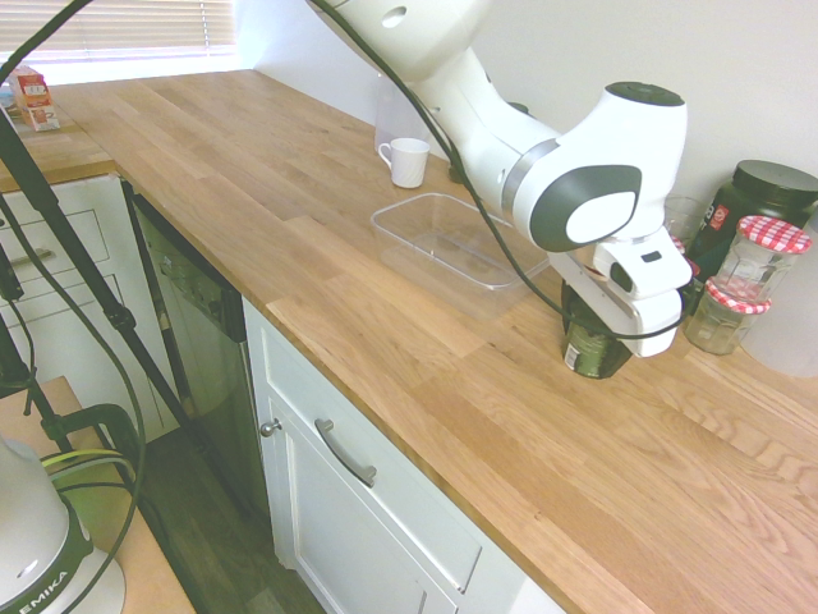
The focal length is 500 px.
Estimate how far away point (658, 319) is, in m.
0.497
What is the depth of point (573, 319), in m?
0.676
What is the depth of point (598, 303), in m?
0.578
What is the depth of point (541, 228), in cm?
43.1
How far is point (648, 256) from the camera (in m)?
0.494
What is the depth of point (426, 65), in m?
0.303
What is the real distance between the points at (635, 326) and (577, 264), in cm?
11.2
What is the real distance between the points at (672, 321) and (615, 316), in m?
0.062
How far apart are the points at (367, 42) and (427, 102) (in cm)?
15.3
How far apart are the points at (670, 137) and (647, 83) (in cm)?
5.7
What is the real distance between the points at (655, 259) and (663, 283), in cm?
2.7
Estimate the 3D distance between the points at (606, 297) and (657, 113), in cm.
21.0
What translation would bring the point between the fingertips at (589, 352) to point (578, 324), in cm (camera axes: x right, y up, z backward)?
-0.9, 3.7, -1.9
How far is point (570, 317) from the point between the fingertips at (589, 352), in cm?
5.2
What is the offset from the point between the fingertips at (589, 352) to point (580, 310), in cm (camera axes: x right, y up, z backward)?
-1.2, 5.6, -0.1
